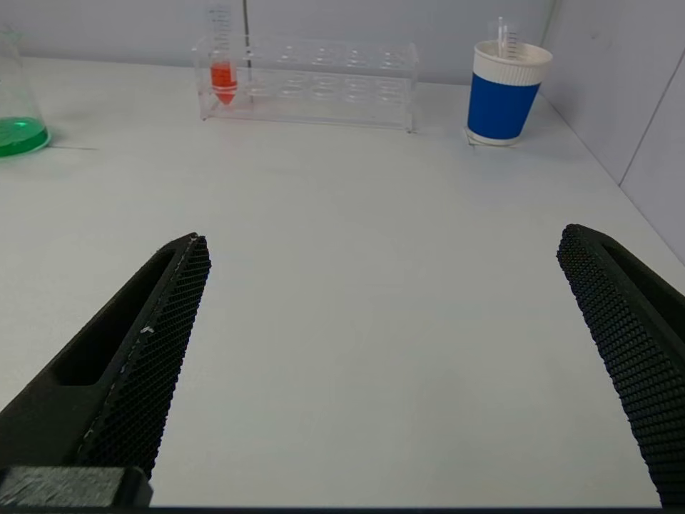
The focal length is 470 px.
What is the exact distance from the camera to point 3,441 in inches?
2.64

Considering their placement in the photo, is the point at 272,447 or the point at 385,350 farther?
the point at 385,350

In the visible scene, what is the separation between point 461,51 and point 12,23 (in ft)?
2.039

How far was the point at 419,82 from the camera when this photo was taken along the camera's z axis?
2.189 ft

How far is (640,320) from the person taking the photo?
88 mm

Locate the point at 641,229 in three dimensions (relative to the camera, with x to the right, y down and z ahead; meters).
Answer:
(0.254, -0.023, 0.390)

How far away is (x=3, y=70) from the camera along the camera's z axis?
0.405 m

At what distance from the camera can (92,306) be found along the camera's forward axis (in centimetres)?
29.1

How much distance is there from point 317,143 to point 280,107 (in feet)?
0.278

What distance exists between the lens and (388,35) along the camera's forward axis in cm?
63.7

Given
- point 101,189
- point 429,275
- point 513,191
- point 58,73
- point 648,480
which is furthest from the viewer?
point 58,73

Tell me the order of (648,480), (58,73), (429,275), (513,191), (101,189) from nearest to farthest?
(648,480) < (429,275) < (101,189) < (513,191) < (58,73)

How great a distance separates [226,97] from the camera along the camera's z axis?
0.518m

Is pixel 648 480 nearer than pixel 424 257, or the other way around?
pixel 648 480

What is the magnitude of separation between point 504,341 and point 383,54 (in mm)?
499

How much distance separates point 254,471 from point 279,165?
298 mm

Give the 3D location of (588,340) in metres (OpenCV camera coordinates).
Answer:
(0.154, 0.052, 0.288)

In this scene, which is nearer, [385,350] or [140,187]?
[385,350]

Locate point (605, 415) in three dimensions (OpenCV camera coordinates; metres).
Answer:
(0.142, 0.085, 0.246)

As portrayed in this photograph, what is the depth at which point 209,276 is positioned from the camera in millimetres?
314

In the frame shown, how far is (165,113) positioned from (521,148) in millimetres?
398

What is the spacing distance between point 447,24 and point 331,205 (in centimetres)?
38.7

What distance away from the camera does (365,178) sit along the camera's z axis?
0.434 metres
